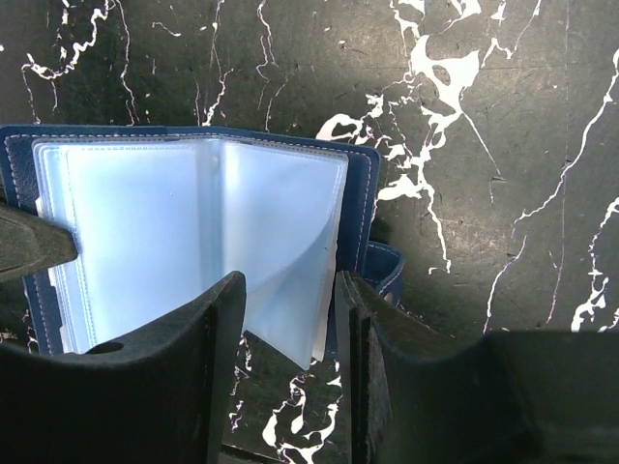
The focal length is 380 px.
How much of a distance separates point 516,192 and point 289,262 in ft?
0.340

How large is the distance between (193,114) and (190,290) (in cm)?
8.0

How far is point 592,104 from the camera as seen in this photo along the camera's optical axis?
15.0 cm

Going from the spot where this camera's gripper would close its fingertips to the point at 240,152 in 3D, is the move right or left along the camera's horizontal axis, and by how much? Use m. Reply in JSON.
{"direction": "left", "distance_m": 0.020}

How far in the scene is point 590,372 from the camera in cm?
3.2

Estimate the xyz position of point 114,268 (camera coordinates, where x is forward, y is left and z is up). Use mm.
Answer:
(159, 82, -14)

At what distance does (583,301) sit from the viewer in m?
0.178

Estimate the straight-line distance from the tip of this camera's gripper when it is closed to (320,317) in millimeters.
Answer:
23

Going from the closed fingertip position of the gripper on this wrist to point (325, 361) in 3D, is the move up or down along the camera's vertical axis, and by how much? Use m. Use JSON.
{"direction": "down", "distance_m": 0.052}

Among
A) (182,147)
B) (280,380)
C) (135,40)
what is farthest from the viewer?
(280,380)

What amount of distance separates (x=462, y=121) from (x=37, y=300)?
19.0cm

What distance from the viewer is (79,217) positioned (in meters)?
0.148

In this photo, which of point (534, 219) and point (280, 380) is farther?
point (280, 380)

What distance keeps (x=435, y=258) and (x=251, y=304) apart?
0.089 metres

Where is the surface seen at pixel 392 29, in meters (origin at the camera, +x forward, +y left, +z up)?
(0.151, -0.033, 0.082)

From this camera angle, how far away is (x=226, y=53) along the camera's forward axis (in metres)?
0.163

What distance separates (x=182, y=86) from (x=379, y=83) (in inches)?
3.44

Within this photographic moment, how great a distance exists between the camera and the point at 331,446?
232 mm

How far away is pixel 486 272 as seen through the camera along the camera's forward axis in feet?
0.589

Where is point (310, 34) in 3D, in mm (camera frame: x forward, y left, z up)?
(156, 0, 83)

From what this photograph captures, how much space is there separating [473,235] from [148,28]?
17.1 centimetres

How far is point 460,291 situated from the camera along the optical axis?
0.607ft

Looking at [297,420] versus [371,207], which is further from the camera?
[297,420]

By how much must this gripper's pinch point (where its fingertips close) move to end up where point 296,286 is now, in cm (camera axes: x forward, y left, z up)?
(0.7, -0.2, -0.4)

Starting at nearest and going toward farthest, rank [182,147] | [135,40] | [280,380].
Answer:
[182,147] → [135,40] → [280,380]

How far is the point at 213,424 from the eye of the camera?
9.8 cm

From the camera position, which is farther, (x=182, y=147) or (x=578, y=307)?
(x=578, y=307)
